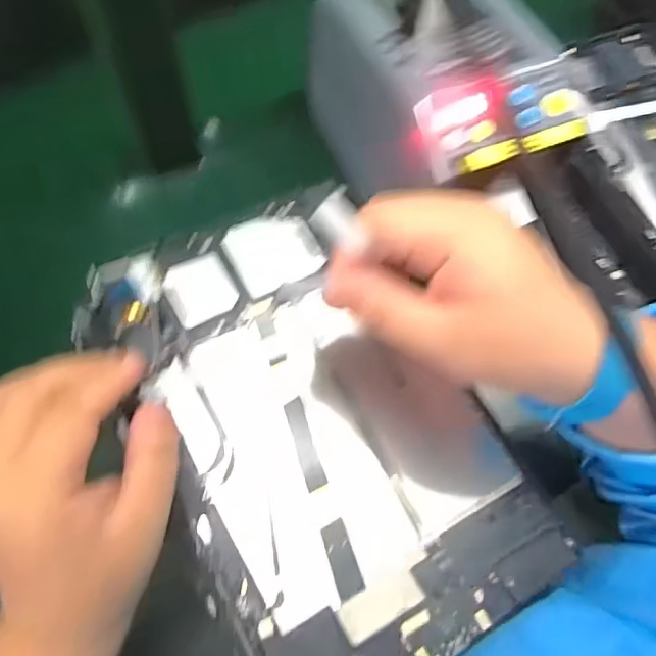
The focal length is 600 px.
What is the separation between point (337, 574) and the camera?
0.26 meters

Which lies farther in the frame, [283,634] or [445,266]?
[283,634]

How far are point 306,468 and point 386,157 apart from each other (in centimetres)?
22.3

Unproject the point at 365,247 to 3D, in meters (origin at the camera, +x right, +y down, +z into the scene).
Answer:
(0.014, -0.030, 0.225)

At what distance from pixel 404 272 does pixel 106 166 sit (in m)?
0.83

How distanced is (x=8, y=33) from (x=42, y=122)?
15.5 centimetres

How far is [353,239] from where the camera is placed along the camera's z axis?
22.6cm

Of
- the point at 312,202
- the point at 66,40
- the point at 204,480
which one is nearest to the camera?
the point at 204,480

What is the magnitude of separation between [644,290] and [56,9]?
3.061ft

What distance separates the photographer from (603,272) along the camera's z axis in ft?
1.41

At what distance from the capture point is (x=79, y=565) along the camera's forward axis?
0.23m

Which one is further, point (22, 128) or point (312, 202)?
point (22, 128)

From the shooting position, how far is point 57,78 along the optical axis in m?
0.91

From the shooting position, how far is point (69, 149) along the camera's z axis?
89.8 centimetres

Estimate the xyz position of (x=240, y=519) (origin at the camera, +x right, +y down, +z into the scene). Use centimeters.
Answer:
(-3.8, 8.5, 26.3)

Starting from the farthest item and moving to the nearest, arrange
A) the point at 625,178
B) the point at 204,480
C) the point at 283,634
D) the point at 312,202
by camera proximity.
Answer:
the point at 625,178 → the point at 312,202 → the point at 204,480 → the point at 283,634

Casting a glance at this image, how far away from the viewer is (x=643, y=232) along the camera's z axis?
416mm

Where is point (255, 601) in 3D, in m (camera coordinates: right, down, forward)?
(-0.030, 0.115, 0.249)

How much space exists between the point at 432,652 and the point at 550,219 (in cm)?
32.4

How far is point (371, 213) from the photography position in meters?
0.23

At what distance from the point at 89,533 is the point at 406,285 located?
151 mm

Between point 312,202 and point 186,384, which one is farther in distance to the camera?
point 312,202

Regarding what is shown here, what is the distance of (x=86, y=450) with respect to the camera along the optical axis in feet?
0.77
